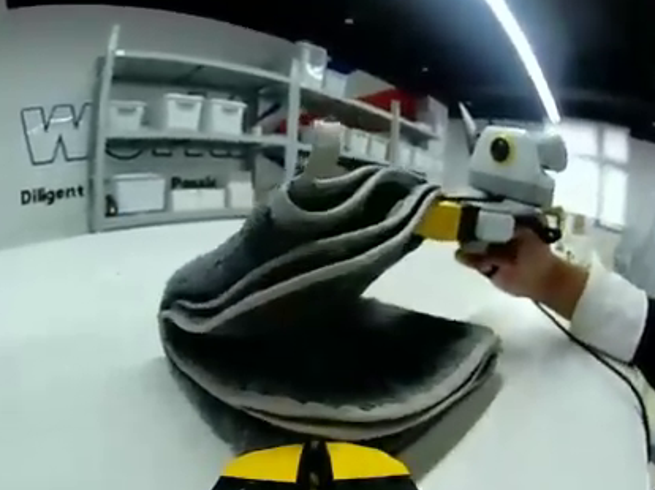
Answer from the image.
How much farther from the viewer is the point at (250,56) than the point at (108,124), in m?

1.33 meters

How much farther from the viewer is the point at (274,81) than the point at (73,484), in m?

2.53 meters

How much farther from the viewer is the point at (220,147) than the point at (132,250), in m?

2.17 meters

